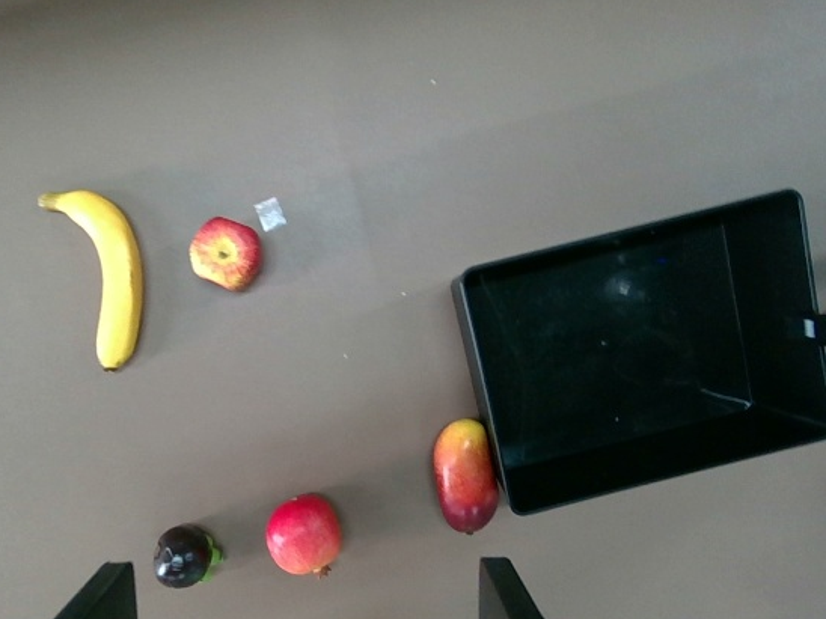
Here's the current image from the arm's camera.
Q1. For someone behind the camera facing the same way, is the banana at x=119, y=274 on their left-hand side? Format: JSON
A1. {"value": "yes"}

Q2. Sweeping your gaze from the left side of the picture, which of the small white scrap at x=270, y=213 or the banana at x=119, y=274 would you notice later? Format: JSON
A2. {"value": "the small white scrap"}

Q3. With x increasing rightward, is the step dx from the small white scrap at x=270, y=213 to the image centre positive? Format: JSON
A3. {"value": "yes"}

